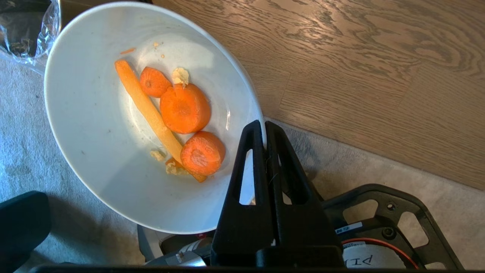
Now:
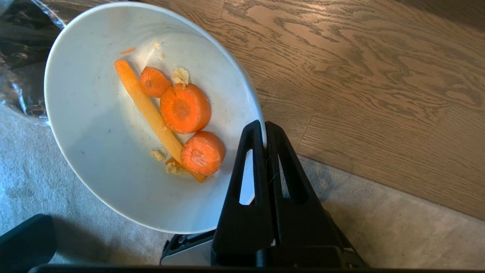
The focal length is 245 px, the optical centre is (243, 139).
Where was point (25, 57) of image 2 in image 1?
[12, 4]
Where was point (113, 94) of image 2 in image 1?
moved
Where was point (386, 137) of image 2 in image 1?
[361, 99]
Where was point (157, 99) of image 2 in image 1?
moved
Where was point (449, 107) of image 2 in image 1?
[420, 64]
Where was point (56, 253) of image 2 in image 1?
[50, 234]
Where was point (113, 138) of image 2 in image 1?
moved
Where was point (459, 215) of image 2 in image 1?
[443, 182]
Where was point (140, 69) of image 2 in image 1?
moved
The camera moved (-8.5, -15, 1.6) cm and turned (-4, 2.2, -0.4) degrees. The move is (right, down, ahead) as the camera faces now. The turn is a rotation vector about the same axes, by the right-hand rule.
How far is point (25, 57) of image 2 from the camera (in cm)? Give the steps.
Match in image 1: (12, 4)
Lens distortion: small
Corrected for the turn = (12, 4) rotated by (4, -2.2, 0.4) degrees = (-16, -27)
Disparity in y = -27 - 57 = -84 px
Pixels from centre = -27 - 139 = -166 px
Depth = (focal length * move down - pixels from centre * move ahead) / disparity = (245 * (-15) - (-166) * 1.6) / (-84) = (-3675 - (-265.6)) / (-84) = -3409.4 / (-84) = 40.6 cm
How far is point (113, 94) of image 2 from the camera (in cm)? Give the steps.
Match in image 1: it moved, so can't triangulate
Depth ≈ 15.3 cm
